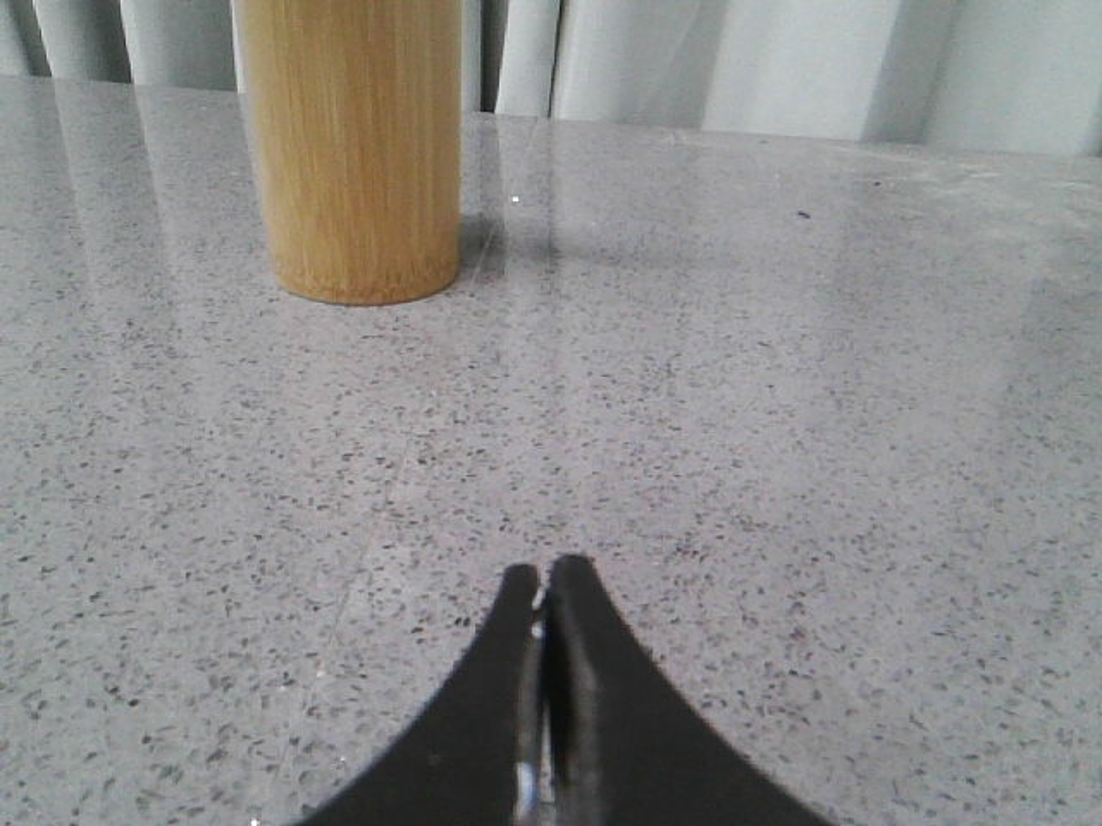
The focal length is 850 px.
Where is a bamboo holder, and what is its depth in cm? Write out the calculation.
Pixel: (348, 145)
Endpoints: (253, 153), (460, 153)
Apparent size = 460 − 253 = 207 px
Physical size ≈ 7.9 cm
Depth = focal length × physical size / apparent size = 850 × 7.9 / 207 = 32.4 cm
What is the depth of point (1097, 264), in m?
0.433
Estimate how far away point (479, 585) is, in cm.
20.7
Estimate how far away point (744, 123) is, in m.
0.667
